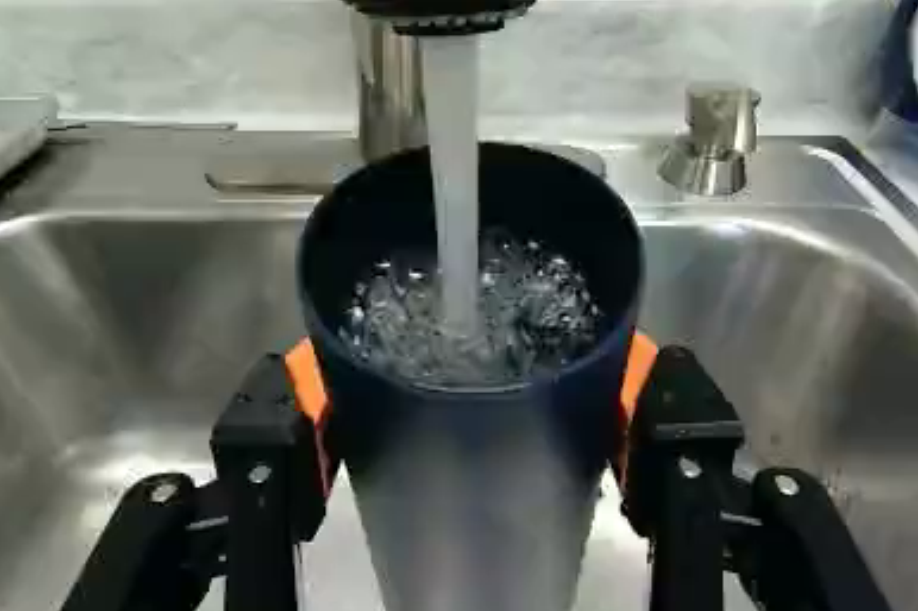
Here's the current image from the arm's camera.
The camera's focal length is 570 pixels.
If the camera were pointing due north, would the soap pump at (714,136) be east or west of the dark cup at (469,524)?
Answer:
east
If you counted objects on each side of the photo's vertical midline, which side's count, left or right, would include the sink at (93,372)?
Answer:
left
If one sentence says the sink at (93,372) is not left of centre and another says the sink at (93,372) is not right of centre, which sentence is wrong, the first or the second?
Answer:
the first
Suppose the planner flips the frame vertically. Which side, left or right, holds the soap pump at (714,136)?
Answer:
right
